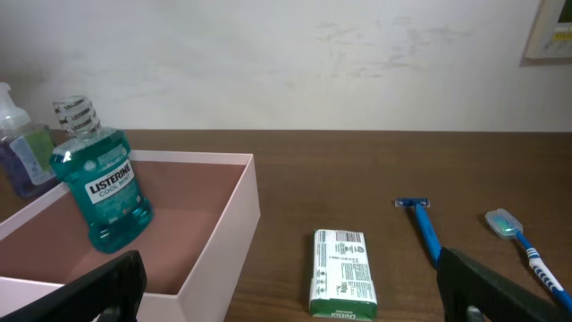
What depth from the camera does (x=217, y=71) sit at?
594 millimetres

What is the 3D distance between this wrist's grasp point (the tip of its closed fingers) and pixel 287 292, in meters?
0.209

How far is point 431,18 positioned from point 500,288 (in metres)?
0.552

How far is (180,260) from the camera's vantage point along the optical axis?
0.325 metres

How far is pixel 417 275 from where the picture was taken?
0.953 ft

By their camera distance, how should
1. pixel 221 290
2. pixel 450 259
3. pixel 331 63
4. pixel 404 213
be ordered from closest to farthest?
pixel 450 259 < pixel 221 290 < pixel 404 213 < pixel 331 63

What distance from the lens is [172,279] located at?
0.995 ft

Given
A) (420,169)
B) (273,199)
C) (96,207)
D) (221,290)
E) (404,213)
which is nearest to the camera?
(221,290)

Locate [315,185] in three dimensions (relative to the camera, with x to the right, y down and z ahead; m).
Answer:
(0.048, 0.039, 0.442)

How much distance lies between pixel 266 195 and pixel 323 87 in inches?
10.79

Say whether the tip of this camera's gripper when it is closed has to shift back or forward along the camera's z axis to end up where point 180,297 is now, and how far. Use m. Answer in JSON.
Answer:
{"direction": "forward", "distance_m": 0.085}

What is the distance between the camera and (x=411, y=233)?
0.344 metres

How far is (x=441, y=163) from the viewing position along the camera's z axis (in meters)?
0.481

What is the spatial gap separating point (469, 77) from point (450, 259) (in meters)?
0.570

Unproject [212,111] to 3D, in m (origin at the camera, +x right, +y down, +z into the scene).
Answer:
(-0.157, -0.107, 0.640)

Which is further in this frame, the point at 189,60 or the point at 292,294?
the point at 189,60

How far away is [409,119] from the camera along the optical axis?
59.1cm

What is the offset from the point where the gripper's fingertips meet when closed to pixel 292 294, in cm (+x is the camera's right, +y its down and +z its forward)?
(0.9, 9.5, 18.4)

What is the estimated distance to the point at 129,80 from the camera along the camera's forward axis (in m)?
0.629

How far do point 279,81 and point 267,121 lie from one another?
0.297 feet

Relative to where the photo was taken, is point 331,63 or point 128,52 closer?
point 331,63

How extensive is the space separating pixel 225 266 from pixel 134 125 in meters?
0.547

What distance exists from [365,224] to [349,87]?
31.1cm

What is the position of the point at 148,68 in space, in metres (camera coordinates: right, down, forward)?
(-0.285, -0.193, 0.610)

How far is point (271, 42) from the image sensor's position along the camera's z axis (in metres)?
0.554

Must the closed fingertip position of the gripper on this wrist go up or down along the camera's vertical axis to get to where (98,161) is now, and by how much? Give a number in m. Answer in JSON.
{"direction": "up", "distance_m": 0.033}

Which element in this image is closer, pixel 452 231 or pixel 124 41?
pixel 452 231
